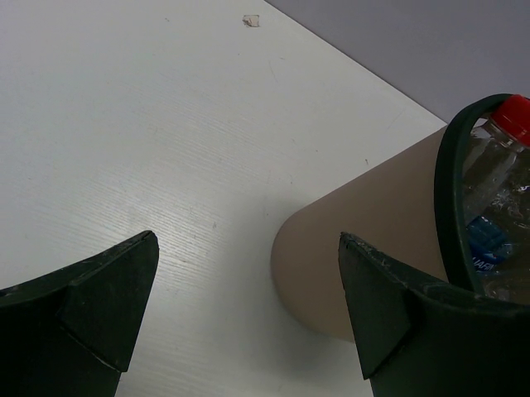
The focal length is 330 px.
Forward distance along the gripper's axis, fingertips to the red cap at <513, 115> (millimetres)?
90mm
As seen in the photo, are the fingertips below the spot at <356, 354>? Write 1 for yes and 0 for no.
0
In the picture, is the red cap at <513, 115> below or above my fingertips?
Above
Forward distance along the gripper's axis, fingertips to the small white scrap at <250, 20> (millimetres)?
413mm
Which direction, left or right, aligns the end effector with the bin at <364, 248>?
Right
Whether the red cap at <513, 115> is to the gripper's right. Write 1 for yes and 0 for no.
1
